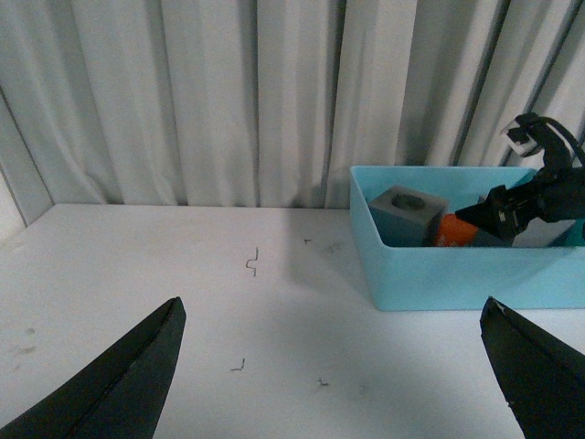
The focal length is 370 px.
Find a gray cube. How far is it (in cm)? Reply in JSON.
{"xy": [407, 215], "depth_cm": 49.4}
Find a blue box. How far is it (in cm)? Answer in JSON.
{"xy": [425, 278], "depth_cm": 42.4}
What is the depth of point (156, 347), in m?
0.082
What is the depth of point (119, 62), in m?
0.524
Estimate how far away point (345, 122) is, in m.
0.570
